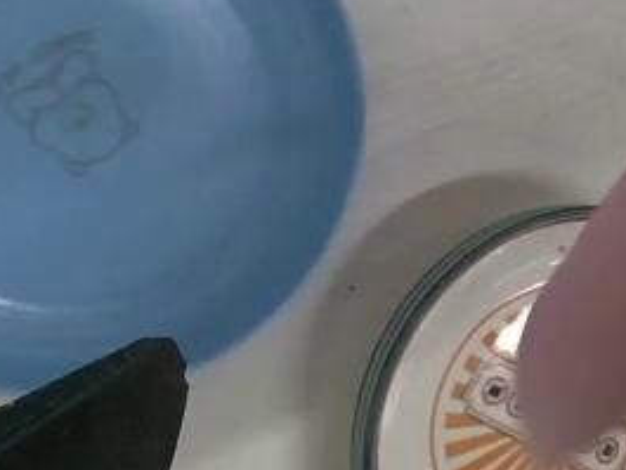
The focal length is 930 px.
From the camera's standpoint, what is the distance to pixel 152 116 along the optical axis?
1.175ft

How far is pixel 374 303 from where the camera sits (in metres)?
0.392

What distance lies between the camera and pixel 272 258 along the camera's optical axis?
363 mm

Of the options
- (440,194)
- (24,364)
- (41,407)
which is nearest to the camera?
(41,407)

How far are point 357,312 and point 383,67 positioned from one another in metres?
0.102

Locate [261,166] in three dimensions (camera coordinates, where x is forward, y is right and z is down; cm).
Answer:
(36.8, -1.9, -2.6)

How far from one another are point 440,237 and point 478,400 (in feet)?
0.240

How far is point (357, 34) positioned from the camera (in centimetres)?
37.6

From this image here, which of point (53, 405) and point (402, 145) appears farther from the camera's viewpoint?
point (402, 145)

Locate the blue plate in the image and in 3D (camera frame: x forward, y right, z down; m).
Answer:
(29, 81), at (0.345, -0.097, -0.053)

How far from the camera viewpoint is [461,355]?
0.394 meters

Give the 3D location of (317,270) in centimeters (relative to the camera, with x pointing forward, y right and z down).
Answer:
(38.3, 0.3, 1.5)

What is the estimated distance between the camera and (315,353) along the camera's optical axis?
1.270ft

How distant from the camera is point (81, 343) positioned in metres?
0.355

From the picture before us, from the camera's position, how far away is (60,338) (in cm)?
35.5

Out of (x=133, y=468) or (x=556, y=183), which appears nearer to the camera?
(x=133, y=468)

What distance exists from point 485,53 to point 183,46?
0.125m

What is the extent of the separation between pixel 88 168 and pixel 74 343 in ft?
0.208
